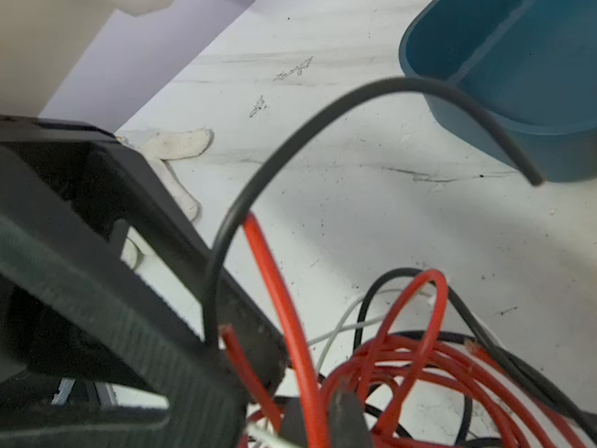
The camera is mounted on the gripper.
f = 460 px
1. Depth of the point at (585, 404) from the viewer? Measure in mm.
235 millimeters
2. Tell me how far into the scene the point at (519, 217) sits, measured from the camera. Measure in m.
0.292 meters
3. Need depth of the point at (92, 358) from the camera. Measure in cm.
13.4 centimeters
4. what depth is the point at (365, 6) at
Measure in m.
0.477 meters
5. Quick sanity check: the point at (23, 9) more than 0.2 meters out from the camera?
no
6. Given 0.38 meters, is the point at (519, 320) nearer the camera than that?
yes
